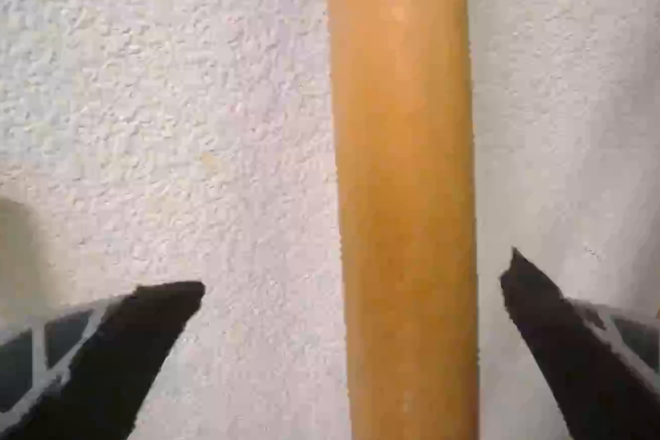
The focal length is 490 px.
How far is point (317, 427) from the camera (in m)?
0.25
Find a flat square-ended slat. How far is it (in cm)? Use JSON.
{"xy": [398, 86], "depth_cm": 9.6}
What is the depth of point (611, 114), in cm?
23.5
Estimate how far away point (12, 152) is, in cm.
16.8
